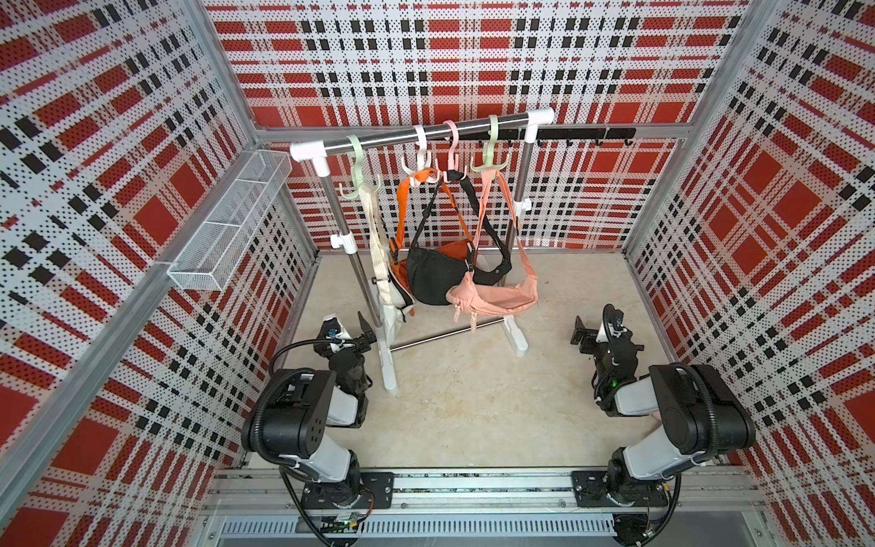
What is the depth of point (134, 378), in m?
0.585
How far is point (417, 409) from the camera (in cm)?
87.4
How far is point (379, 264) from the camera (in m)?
0.695
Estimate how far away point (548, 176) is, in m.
1.056
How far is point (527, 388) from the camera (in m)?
0.907
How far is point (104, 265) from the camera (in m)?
0.539
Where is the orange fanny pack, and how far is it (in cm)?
(401, 265), 82.9 cm
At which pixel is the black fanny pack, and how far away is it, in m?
(431, 275), 0.834 m
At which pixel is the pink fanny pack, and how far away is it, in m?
(473, 296), 0.801 m
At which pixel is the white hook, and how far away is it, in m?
(423, 159), 0.647 m
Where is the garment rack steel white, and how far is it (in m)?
(344, 242), 0.703 m
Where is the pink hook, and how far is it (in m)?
(453, 163), 0.649 m
